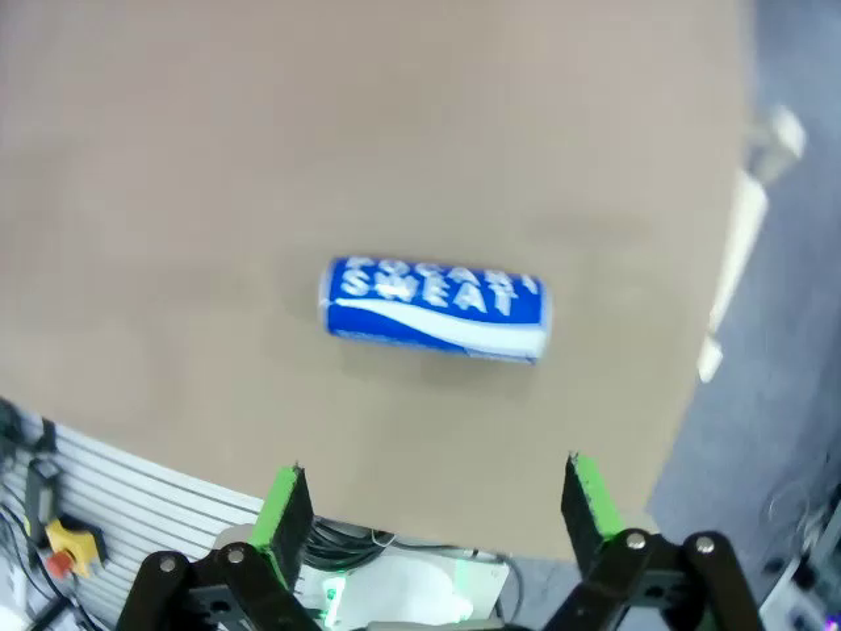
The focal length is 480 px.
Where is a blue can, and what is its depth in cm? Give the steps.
Position in the image: (492, 314)
Edges: (319, 296), (549, 320)
Size in pixels = √((549 − 319)² + (320 − 296)²) = 231 px
True size ≈ 13.1 cm
Distance = focal length × true size / size in pixels = 480 × 13.1 / 231 = 27.2 cm
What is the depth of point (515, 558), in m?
0.476
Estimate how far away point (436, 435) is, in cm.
33.4
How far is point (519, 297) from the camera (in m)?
0.265
